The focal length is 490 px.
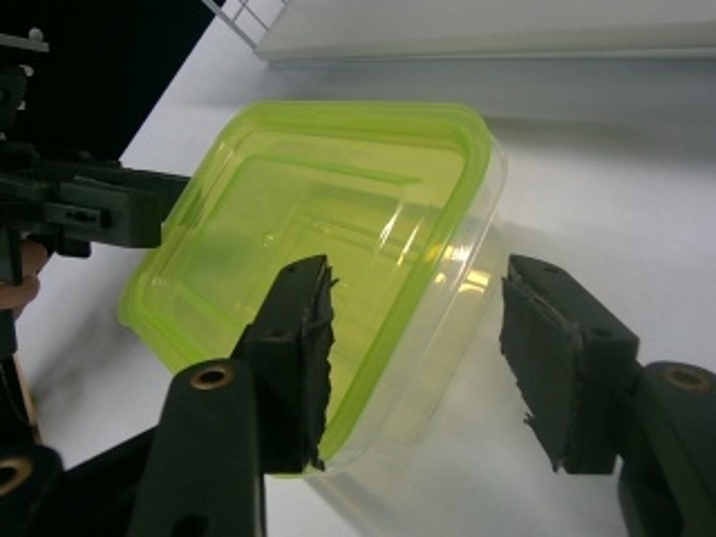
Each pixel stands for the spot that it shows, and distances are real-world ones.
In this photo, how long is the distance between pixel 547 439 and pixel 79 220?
0.680ft

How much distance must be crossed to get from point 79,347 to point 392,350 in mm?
313

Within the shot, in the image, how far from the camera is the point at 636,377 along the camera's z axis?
2.74 inches

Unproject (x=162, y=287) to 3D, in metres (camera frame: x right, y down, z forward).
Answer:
(-0.084, 0.008, 0.214)

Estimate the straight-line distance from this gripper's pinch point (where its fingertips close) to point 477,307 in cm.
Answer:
6.0

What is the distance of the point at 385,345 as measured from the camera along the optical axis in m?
0.117

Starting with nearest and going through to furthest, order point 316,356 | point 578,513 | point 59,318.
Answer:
point 316,356 < point 578,513 < point 59,318

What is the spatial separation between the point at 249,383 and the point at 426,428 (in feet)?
0.341

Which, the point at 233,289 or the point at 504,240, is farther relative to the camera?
the point at 233,289

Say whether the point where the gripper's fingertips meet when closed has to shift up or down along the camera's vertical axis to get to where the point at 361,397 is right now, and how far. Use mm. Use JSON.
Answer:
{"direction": "down", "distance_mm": 22}

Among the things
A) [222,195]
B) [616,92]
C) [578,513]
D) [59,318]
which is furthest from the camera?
[59,318]

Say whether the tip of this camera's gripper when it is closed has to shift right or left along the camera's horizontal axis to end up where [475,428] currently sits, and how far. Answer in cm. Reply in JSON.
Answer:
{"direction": "right", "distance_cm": 2.3}

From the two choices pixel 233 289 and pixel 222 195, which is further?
pixel 222 195

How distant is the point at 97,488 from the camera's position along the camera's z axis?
63mm

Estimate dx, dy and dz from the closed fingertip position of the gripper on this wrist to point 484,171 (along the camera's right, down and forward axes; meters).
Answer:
(0.020, -0.032, 0.017)

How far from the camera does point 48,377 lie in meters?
0.362

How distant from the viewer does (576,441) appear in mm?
76

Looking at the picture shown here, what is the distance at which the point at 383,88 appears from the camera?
25.3 cm

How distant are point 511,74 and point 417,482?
16.2 centimetres

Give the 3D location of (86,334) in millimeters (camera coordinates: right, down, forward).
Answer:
(-194, 47, 353)

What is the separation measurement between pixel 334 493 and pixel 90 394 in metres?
0.213

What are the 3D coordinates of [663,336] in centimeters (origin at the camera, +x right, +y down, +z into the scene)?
(8.1, 1.8, 12.5)

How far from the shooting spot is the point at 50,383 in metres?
0.355

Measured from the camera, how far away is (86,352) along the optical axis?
1.122 feet

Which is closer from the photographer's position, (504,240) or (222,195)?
(504,240)

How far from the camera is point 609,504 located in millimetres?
118

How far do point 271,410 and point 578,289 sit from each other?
0.057 meters
